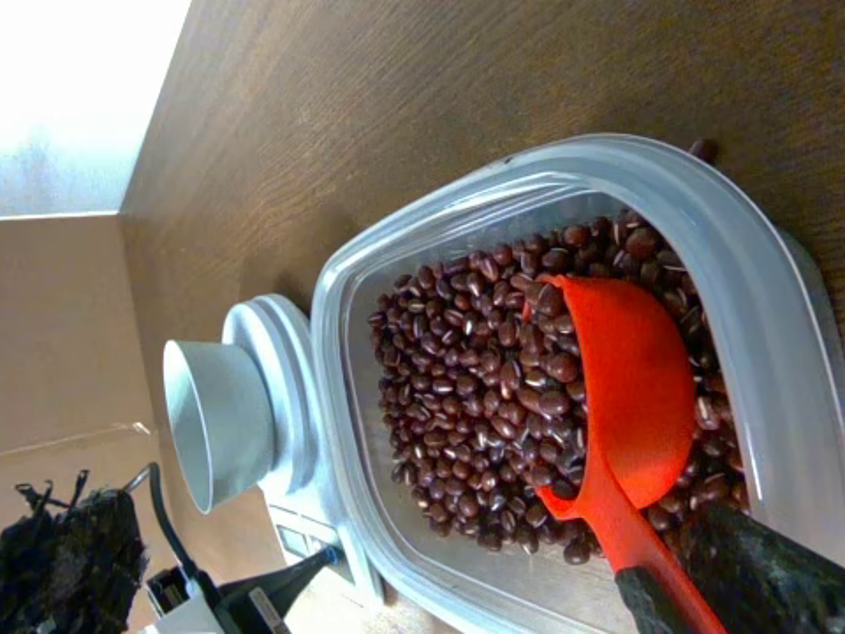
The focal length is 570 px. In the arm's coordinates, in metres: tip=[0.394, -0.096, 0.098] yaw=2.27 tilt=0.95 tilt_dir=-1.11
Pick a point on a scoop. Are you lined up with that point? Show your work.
Scoop: at (634, 358)
Where the gripper would land, going straight down: (743, 386)
Error right in the picture: about 0.003 m
Error up in the picture: about 0.020 m
Picture right, in the arm's axes = (cos(yaw), sin(yaw)) = (cos(2.27), sin(2.27)) = (-0.644, 0.765)
Picture up, in the arm's axes = (-sin(yaw), cos(yaw)) = (-0.765, -0.644)
Move = error right * picture right + error up * picture up = 0.003 * (-0.644, 0.765) + 0.020 * (-0.765, -0.644) = (-0.017, -0.011) m
Goal = tip + move = (0.394, -0.096) + (-0.017, -0.011) = (0.377, -0.107) m
Length of the move = sqrt((-0.017)^2 + (-0.011)^2) = 0.02025 m
Lined up (within 0.02 m)? 0.02025 >= 0.02, so no
